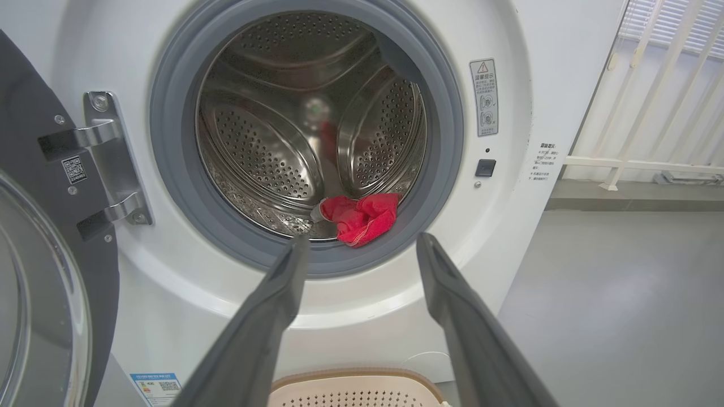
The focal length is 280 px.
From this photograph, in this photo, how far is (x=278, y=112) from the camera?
582 mm

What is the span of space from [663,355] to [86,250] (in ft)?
3.609

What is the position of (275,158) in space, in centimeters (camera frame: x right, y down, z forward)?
(-19.5, -8.8, 62.8)

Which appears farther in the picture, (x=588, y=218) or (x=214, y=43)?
(x=588, y=218)

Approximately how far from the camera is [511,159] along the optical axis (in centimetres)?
32.5

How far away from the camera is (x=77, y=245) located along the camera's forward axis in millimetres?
218

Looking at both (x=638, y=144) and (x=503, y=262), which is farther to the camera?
(x=638, y=144)

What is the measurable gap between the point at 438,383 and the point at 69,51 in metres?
0.674

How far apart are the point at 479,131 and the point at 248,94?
0.447 m

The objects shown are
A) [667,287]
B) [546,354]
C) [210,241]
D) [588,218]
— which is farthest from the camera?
[588,218]

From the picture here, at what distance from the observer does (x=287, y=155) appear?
636 mm

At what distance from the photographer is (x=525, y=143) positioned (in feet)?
1.007

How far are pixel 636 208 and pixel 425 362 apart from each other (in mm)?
1582

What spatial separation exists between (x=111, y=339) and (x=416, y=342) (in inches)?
15.33

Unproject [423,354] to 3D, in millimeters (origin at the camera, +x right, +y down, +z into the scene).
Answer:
(103, 261, 457)

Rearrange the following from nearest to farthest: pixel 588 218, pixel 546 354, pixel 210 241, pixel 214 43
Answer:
pixel 214 43, pixel 210 241, pixel 546 354, pixel 588 218

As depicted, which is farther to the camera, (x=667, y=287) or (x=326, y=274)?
(x=667, y=287)

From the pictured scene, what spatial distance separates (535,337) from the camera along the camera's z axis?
2.162 ft

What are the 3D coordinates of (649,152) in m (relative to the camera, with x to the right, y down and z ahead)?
(1.552, -0.242, 1.432)

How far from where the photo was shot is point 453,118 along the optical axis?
0.970 feet

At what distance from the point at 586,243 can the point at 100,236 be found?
1.403m

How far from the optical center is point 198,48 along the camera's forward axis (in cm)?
22.9

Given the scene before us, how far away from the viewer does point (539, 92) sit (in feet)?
0.919
